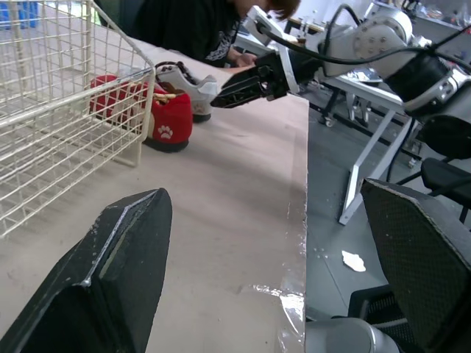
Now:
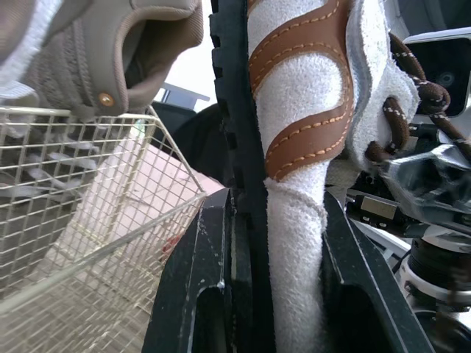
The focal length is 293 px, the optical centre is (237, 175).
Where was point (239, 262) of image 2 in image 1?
on the gripper
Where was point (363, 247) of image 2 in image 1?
on the gripper
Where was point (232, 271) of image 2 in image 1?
on the gripper
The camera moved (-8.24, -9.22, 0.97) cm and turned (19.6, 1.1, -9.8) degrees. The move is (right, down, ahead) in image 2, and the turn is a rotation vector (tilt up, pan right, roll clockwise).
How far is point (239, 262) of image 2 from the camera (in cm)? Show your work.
Match in image 1: it moves with the camera, so can't triangulate
Depth: about 6.2 cm
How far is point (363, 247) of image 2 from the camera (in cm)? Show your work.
Match in image 1: it moves with the camera, so can't triangulate
Depth: about 6.0 cm
